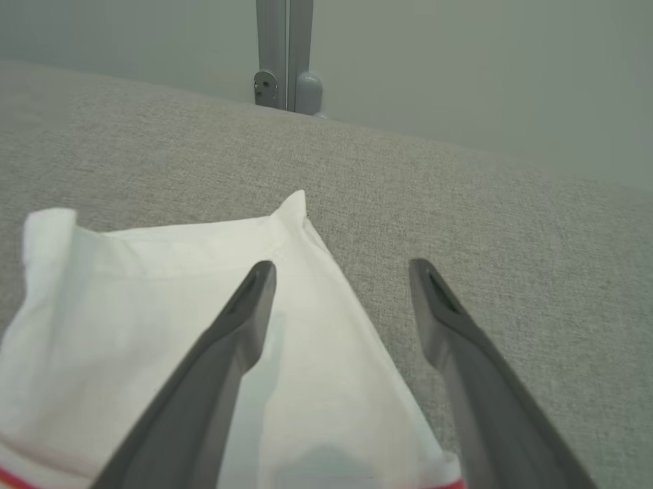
measured depth of the point at 415,392 (metres): 0.13
closer: the point at 404,256 or the point at 483,360: point at 483,360
Euclidean distance the point at 616,466 to the point at 404,256 (metres): 0.12
point-to-point distance the point at 415,392–the point at 346,238 (metres): 0.08
the point at 597,424 depth (metres): 0.14
spatial distance the point at 483,360 to the point at 585,432 (metres): 0.11
the point at 616,466 depth (metres): 0.13
